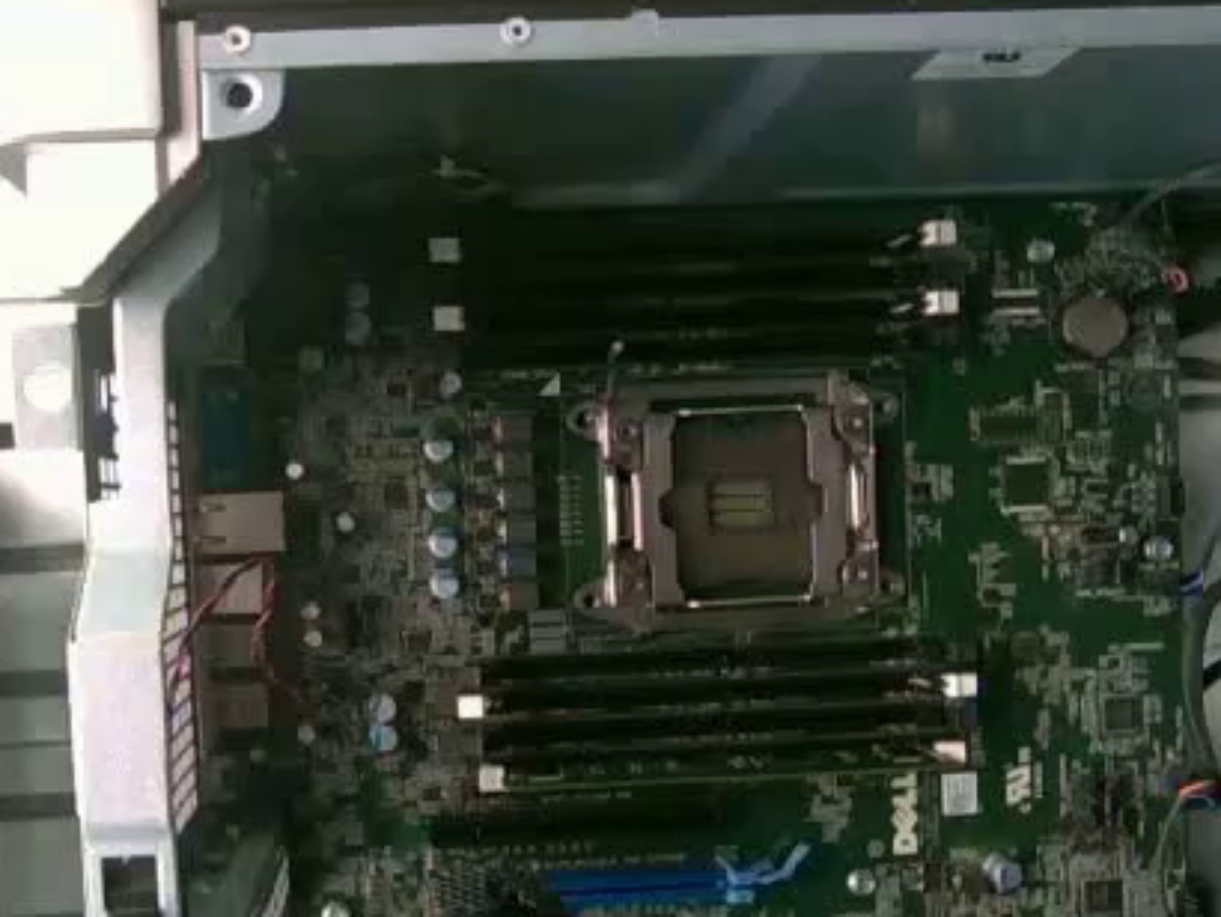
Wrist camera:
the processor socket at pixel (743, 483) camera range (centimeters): 36.0
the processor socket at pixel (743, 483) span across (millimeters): 83
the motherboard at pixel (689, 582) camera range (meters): 0.360
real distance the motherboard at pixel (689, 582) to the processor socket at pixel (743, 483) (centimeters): 3.4
